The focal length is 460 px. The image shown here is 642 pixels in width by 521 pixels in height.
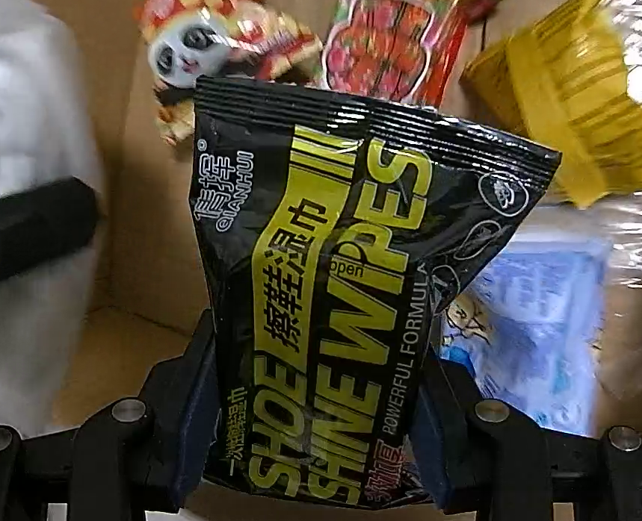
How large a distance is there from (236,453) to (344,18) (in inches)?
6.59

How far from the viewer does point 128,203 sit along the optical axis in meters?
0.262

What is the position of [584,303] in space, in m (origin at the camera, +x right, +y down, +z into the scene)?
(0.097, 0.018, 0.151)

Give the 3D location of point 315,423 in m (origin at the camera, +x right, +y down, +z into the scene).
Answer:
(-0.001, 0.036, 0.098)

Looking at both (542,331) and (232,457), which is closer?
(232,457)

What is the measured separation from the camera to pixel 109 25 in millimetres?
222

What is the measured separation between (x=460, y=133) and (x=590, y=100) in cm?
7.8

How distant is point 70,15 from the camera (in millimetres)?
196

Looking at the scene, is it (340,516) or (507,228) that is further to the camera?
(340,516)

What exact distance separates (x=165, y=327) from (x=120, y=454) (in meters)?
0.199

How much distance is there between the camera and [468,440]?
77 millimetres

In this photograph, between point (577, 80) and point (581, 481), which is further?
point (577, 80)

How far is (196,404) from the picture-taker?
8.4 centimetres

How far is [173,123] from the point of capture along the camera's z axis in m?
0.209

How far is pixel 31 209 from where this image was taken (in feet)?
0.329

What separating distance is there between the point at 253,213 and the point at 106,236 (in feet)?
0.706

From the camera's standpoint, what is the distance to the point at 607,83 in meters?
0.118
